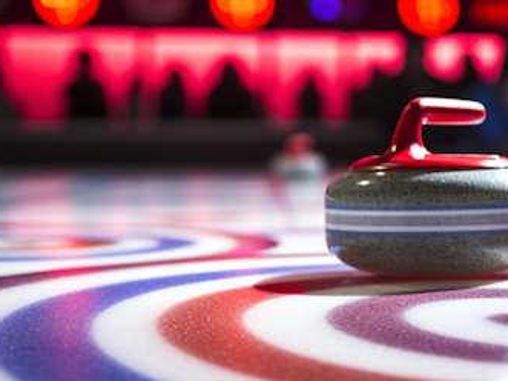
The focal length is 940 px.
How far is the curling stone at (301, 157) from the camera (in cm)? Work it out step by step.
Opposite edges: (269, 164), (327, 164)
True size ≈ 23.8 cm
Size in pixels = 327 - 269 = 58 px
Depth = focal length · true size / size in pixels = 940 · 23.8 / 58 = 385.7 cm
